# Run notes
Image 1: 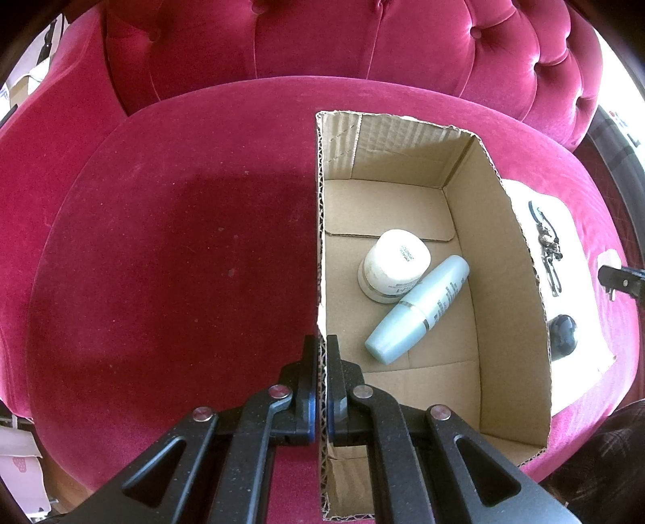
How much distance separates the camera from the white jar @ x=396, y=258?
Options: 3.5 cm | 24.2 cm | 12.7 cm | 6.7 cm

12.7 cm

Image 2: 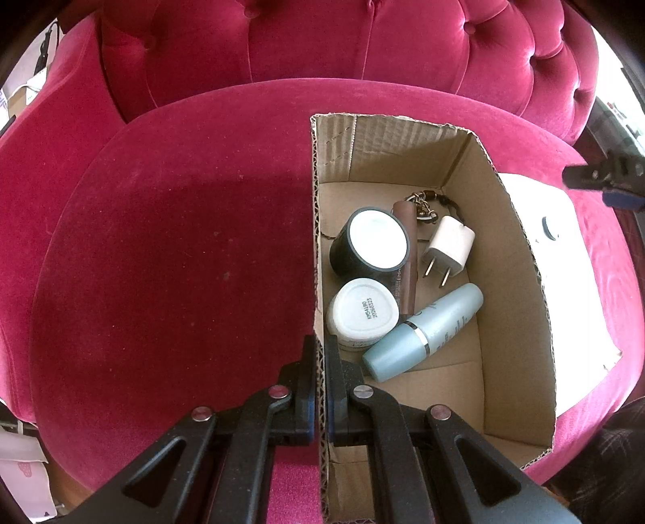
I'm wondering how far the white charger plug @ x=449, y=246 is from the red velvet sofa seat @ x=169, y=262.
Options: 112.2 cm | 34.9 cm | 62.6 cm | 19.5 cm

19.5 cm

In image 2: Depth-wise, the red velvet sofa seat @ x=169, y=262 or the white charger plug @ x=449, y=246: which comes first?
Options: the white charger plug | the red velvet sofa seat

the white charger plug

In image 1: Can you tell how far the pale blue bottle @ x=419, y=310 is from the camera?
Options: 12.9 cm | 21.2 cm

12.9 cm

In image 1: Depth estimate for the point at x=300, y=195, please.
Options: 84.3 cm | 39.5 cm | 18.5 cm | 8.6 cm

18.5 cm

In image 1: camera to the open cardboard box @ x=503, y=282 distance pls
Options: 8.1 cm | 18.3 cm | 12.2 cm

12.2 cm

